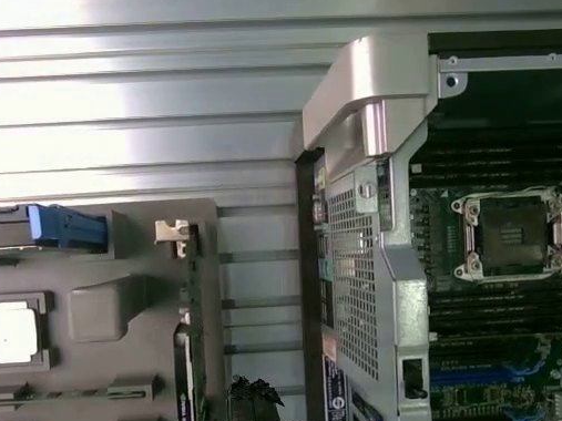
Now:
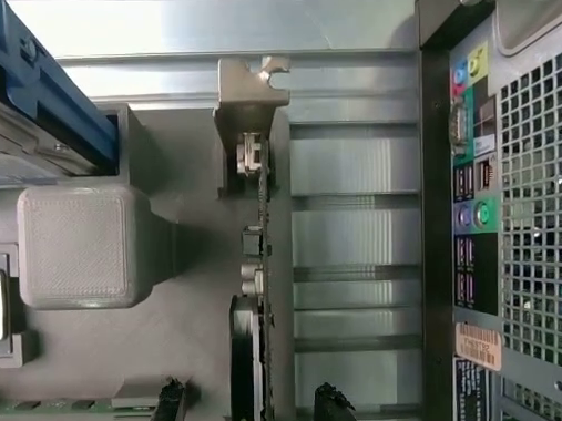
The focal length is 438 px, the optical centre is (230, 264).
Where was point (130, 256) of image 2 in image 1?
[117, 319]
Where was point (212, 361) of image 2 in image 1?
[171, 362]
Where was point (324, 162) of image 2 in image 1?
[240, 231]
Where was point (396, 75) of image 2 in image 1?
[285, 174]
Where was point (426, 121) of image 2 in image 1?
[300, 207]
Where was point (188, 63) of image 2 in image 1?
[150, 169]
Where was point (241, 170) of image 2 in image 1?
[178, 254]
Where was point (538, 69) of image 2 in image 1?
[338, 196]
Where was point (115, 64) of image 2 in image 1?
[102, 171]
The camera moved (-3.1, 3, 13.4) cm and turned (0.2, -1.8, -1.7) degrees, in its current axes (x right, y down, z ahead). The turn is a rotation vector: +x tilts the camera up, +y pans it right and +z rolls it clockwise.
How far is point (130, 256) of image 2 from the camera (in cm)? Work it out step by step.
Match in image 1: (117, 319)
Lens distortion: small
Corrected for the turn = (117, 319) rotated by (-0.2, 1.8, 1.7) degrees = (130, 317)
Disparity in y = 317 - 256 = 61 px
Pixels from centre = 317 - 264 = 53 px
Depth = (focal length · move down - pixels from centre · move ahead) / disparity = (438 · 3 - 53 · 13.4) / 61 = (1314 - 710.2) / 61 = 603.8 / 61 = 9.9 cm
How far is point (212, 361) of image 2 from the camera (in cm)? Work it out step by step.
Match in image 1: (171, 362)
Lens distortion: small
Corrected for the turn = (171, 362) rotated by (-0.2, 1.8, 1.7) degrees = (182, 362)
Disparity in x = 182 - 212 = -30 px
Pixels from centre = 182 - 230 = -48 px
Depth = (focal length · move right - pixels from centre · move ahead) / disparity = (438 · (-3.1) - (-48) · 13.4) / (-30) = (-1357.8 - (-643.2)) / (-30) = -714.6 / (-30) = 23.8 cm
